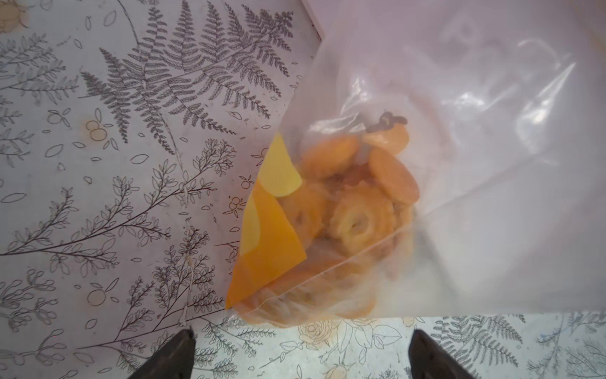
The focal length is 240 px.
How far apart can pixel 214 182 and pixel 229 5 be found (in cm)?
13.0

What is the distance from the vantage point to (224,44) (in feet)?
0.606

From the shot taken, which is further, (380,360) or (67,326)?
(380,360)

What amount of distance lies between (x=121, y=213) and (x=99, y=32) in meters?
0.115

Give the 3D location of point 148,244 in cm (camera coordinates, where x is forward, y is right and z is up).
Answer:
(14.9, -9.8, -3.3)

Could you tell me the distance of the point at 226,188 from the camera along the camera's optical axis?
0.547 feet

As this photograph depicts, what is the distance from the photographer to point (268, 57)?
19.2cm

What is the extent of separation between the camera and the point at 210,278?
0.506ft

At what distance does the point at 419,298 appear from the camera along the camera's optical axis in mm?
188

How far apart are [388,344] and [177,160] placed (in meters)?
0.200

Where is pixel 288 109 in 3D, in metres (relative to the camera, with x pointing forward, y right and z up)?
(0.188, -0.012, 0.057)

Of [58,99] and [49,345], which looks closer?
[49,345]

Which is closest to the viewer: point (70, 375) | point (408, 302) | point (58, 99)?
point (70, 375)

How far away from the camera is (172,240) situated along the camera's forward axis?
15.3cm

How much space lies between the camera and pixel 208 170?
0.544 feet

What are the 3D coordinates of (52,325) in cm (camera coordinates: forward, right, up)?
(13.1, -14.2, -7.2)

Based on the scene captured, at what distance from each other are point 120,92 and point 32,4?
71mm

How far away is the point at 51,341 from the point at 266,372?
0.124 metres

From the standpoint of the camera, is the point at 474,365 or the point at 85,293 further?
the point at 474,365

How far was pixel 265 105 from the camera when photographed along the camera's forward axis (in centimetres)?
18.4

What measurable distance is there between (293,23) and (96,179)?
0.179 metres

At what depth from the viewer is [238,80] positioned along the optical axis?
0.599 feet

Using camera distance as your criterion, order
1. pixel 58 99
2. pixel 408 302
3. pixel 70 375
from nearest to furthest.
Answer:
pixel 70 375 → pixel 58 99 → pixel 408 302
